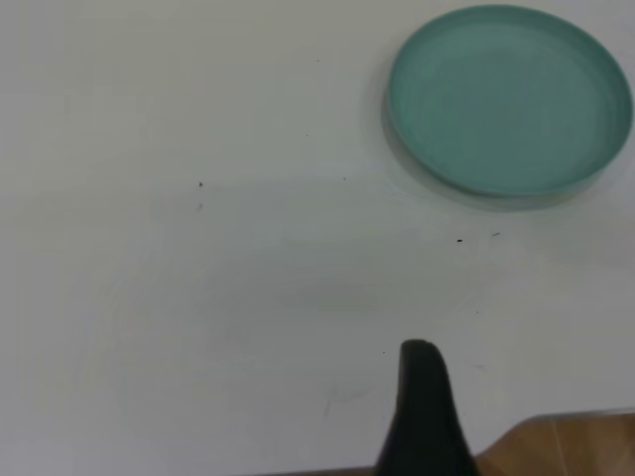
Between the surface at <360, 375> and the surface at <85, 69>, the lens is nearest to the surface at <360, 375>.
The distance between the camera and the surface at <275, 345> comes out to 431 millimetres.
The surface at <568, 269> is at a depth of 453 millimetres.
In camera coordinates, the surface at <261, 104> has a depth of 527 millimetres.
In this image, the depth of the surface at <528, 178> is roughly 488 millimetres.
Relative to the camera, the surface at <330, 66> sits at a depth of 543 millimetres.
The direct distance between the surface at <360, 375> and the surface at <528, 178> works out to 210 millimetres.
